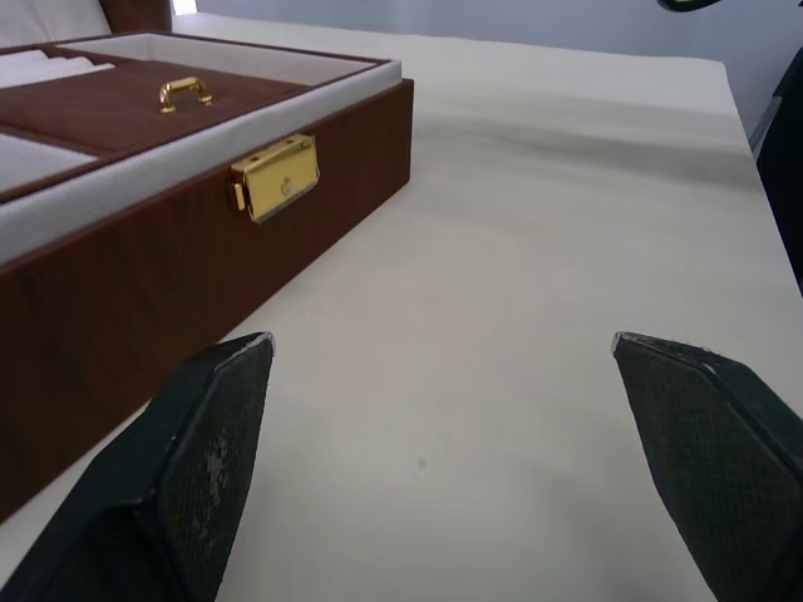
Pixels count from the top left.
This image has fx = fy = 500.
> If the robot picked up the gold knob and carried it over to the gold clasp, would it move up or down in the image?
down
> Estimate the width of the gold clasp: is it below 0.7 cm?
no
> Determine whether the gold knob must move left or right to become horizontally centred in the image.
right
